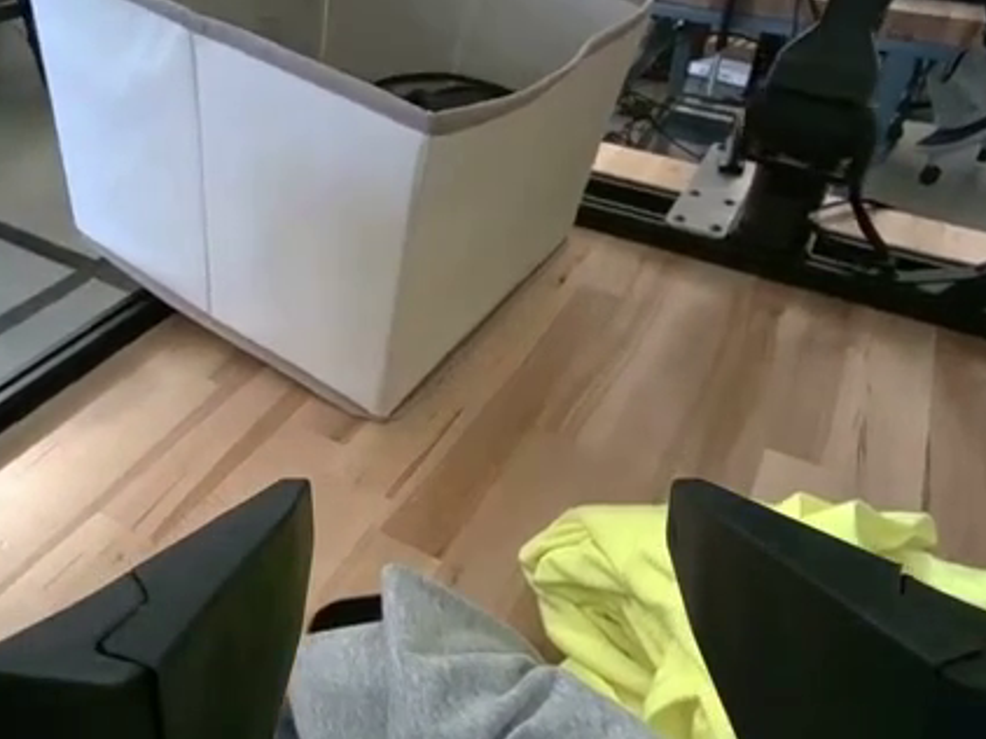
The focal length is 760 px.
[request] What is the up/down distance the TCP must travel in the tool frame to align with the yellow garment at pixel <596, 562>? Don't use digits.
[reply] Down thirteen centimetres.
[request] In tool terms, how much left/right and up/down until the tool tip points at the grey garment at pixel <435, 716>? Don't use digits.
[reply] Left one centimetre; down thirteen centimetres.
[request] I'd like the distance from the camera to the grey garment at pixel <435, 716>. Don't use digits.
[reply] Twenty-four centimetres.
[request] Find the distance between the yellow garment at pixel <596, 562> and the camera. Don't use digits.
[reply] Thirty-three centimetres.
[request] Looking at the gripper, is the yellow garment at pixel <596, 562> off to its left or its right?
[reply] Right.
